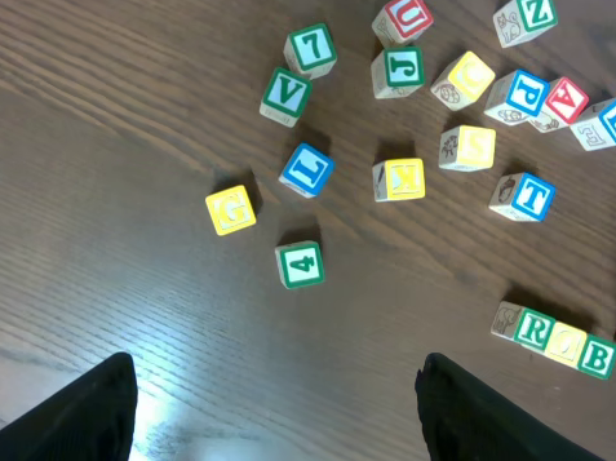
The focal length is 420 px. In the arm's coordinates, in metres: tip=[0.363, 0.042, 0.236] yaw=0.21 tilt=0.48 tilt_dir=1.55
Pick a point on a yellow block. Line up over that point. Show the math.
Yellow block: at (568, 338)
Where the gripper would land: (236, 274)
Error right in the picture ≈ 0.267 m
Error up in the picture ≈ -0.050 m
Picture right, in the arm's axes = (cos(yaw), sin(yaw)) = (cos(0.21), sin(0.21)) = (0.978, 0.208)
Picture up, in the arm's axes = (-sin(yaw), cos(yaw)) = (-0.208, 0.978)
Move = error right · picture right + error up · picture up = 0.267 · (0.978, 0.208) + (-0.050) · (-0.208, 0.978) = (0.272, 0.007) m
New position = tip + move = (0.363, 0.042) + (0.272, 0.007) = (0.635, 0.049) m
Distance to move = √(0.272² + 0.007²) = 0.272 m
Lined up before the move (within 0.02 m)? 0.272 ≥ 0.02, so no
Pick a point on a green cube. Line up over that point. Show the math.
Green cube: at (298, 256)
Where the gripper would land: (236, 274)
Error right in the picture ≈ 0.045 m
Error up in the picture ≈ 0.017 m
Picture right, in the arm's axes = (cos(yaw), sin(yaw)) = (cos(0.21), sin(0.21)) = (0.978, 0.208)
Picture up, in the arm's axes = (-sin(yaw), cos(yaw)) = (-0.208, 0.978)
Move = error right · picture right + error up · picture up = 0.045 · (0.978, 0.208) + 0.017 · (-0.208, 0.978) = (0.040, 0.026) m
New position = tip + move = (0.363, 0.042) + (0.040, 0.026) = (0.403, 0.068) m
Distance to move = √(0.040² + 0.026²) = 0.048 m
Lined up before the move (within 0.02 m)? 0.048 ≥ 0.02, so no
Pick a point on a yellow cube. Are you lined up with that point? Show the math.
Yellow cube: at (229, 208)
Where the gripper would land: (236, 274)
Error right in the picture ≈ -0.007 m
Error up in the picture ≈ 0.052 m
Picture right, in the arm's axes = (cos(yaw), sin(yaw)) = (cos(0.21), sin(0.21)) = (0.978, 0.208)
Picture up, in the arm's axes = (-sin(yaw), cos(yaw)) = (-0.208, 0.978)
Move = error right · picture right + error up · picture up = -0.007 · (0.978, 0.208) + 0.052 · (-0.208, 0.978) = (-0.018, 0.049) m
New position = tip + move = (0.363, 0.042) + (-0.018, 0.049) = (0.345, 0.091) m
Distance to move = √((-0.018)² + 0.049²) = 0.052 m
Lined up (within 0.02 m)? 0.052 ≥ 0.02, so no
